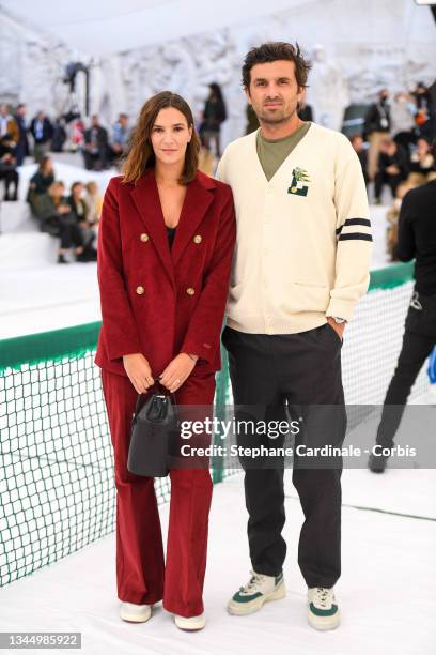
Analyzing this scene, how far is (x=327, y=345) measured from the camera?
8.87 feet

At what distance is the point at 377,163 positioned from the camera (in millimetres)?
19469

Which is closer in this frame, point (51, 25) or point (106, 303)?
point (106, 303)

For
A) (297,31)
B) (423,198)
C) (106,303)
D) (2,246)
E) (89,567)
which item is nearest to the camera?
(106,303)

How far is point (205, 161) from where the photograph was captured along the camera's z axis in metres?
15.9

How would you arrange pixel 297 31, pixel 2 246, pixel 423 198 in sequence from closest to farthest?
pixel 423 198 → pixel 2 246 → pixel 297 31

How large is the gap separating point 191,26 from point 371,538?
20.6m

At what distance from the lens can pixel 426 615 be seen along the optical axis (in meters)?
2.87

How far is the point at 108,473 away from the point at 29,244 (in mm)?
12785

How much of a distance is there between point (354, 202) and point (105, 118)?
2407 centimetres

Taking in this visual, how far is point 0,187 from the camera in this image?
17500 millimetres

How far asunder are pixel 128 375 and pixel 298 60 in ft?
3.69

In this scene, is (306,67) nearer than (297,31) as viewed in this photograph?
Yes

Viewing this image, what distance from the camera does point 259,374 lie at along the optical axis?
2758 mm

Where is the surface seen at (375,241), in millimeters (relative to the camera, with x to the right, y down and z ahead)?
(3366, -1837, 17969)

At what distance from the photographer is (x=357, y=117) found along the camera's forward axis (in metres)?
23.1

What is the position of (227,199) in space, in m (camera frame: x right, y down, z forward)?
(0.03, -0.41, 2.67)

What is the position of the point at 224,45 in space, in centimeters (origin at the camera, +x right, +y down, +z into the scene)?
(22, -878, 2623)

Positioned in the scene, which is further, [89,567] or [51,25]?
[51,25]

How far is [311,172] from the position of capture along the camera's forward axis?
2639 millimetres

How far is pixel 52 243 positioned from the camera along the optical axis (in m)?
16.8

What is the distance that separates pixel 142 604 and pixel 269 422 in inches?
29.2

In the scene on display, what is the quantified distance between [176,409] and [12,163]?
1548 cm
